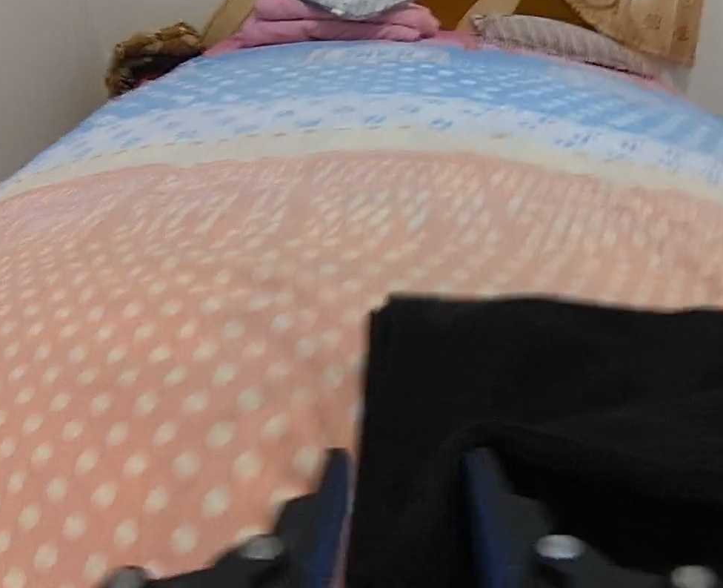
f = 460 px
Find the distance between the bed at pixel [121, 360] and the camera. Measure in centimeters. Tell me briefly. About 18.3 centimetres.
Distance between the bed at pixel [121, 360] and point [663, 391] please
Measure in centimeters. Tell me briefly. roughly 23.3 centimetres
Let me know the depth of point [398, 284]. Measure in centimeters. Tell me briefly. I'd estimate 22.9 centimetres.
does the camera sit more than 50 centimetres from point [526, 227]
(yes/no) no
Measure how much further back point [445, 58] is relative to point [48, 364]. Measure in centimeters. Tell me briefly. About 73.0 centimetres further away.
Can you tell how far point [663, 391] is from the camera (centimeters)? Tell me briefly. Point [663, 391] sits about 15.4 centimetres away.
